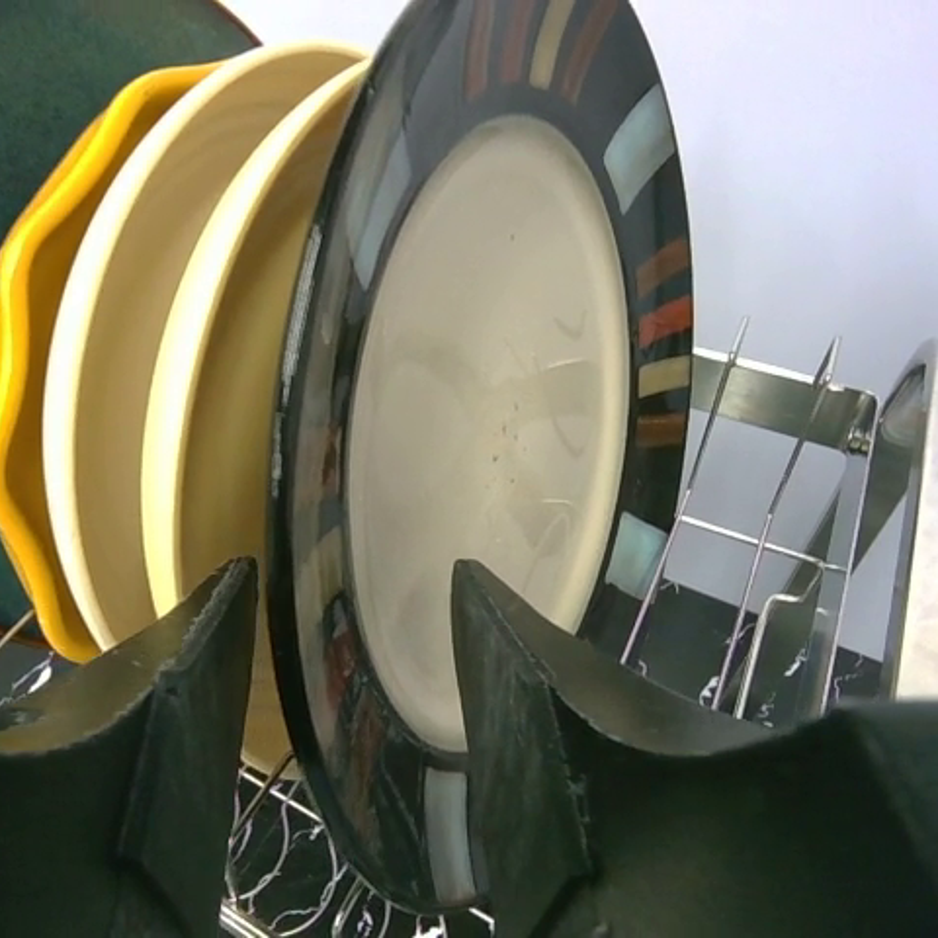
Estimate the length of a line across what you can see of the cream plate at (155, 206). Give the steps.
Real size ≈ 12.6 cm
Edges: (65, 575), (256, 50)
Size in pixels = √((256 − 65)² + (575 − 50)²) = 559 px
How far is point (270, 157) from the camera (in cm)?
15.1
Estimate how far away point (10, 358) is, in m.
0.164
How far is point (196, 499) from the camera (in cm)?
15.2
